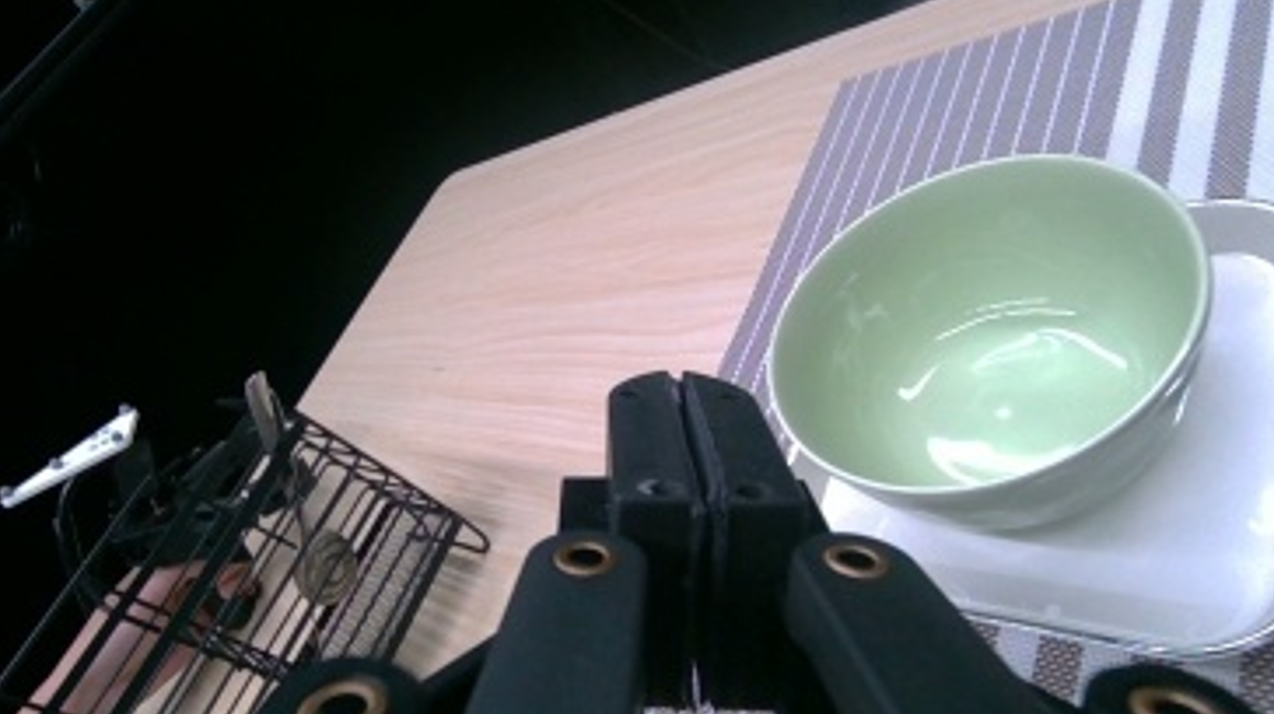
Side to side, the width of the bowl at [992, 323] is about 11.9 centimeters.
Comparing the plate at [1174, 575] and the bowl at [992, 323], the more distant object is the bowl.
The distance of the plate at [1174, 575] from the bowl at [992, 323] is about 9.8 centimeters.
